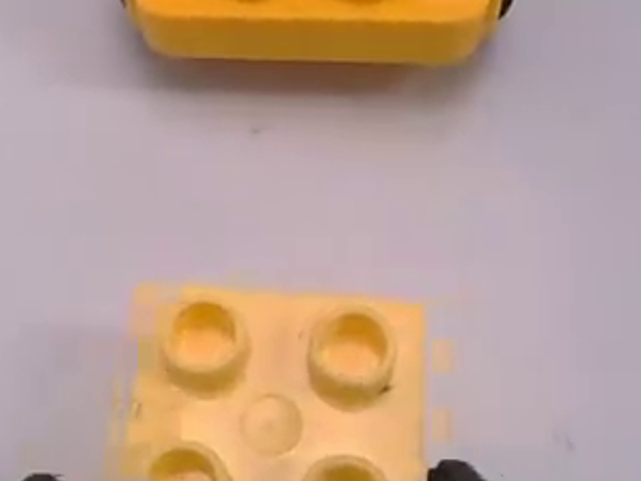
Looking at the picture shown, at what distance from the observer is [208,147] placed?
0.132m

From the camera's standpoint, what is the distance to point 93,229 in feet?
0.411

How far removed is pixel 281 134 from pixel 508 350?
0.047 meters

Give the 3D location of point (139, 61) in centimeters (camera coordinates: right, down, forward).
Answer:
(-3.1, -3.0, 14.0)

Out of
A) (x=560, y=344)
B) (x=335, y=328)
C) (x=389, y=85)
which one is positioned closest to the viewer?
(x=335, y=328)

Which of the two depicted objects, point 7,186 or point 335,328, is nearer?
point 335,328

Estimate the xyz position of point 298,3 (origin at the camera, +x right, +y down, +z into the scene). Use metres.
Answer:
(-0.003, -0.034, 0.119)

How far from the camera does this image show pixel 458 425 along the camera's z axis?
0.370ft

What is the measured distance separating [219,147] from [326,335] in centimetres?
4.8

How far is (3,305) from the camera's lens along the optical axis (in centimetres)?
11.9

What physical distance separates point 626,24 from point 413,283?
62 millimetres

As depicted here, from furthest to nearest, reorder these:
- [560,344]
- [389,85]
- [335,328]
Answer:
[389,85]
[560,344]
[335,328]

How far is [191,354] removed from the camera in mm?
95

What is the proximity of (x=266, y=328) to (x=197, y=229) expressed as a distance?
0.110ft

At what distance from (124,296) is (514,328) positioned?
2.17 inches

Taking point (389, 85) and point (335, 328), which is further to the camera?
point (389, 85)

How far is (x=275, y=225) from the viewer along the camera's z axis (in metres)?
0.126

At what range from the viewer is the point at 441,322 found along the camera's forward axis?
0.392 feet

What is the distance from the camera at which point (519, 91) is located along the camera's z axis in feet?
0.453

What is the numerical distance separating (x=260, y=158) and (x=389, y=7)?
0.031m

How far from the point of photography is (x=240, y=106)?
5.35 inches

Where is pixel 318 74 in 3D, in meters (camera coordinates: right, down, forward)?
(-0.001, -0.028, 0.139)
